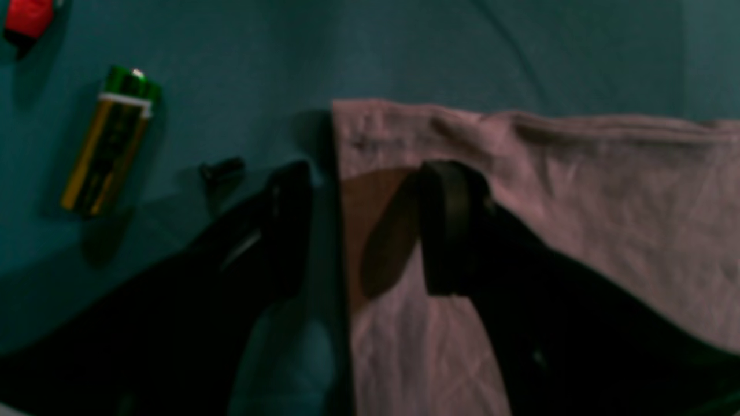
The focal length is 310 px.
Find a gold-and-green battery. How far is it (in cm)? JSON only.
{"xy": [110, 142], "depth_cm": 10.4}
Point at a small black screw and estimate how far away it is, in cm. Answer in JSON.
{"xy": [223, 170], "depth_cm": 11.0}
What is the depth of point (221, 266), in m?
0.066
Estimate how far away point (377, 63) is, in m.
0.110
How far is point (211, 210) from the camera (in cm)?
11.4
